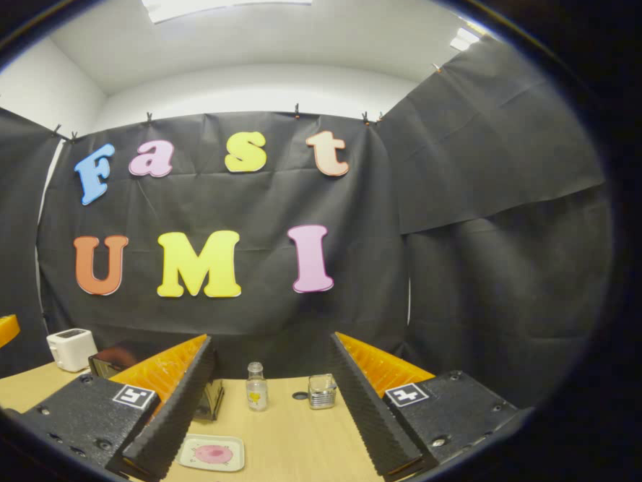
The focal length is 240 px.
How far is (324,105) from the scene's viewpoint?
1.138 meters

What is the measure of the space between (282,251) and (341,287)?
29.8 cm

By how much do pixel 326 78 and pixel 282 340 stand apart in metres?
1.821

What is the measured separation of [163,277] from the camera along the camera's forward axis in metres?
0.767

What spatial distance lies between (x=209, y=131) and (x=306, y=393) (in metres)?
1.344

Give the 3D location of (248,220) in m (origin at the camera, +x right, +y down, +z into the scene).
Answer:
(-0.294, -0.095, 0.910)

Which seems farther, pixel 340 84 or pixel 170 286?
pixel 340 84

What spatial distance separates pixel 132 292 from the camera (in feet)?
2.303

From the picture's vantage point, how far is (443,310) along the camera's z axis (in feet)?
2.488

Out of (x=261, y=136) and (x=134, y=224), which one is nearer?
(x=134, y=224)

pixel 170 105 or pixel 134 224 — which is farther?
pixel 170 105

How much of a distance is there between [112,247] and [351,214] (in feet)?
3.479

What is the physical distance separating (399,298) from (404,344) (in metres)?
0.244

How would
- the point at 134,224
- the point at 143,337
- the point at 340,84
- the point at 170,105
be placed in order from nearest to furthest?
1. the point at 143,337
2. the point at 134,224
3. the point at 170,105
4. the point at 340,84

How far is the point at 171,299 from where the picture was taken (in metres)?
0.757

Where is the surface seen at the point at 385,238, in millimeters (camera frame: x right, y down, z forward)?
(289, -12, 998)

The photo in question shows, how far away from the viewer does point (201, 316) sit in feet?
2.559

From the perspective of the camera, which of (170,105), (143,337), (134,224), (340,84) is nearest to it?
(143,337)

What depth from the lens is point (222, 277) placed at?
2.747 feet

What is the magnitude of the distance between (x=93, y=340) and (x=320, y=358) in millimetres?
1049

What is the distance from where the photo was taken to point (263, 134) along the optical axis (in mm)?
993

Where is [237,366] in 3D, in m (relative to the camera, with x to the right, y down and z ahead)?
(-0.310, 0.579, 0.771)

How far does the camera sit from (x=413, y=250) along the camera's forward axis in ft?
3.108
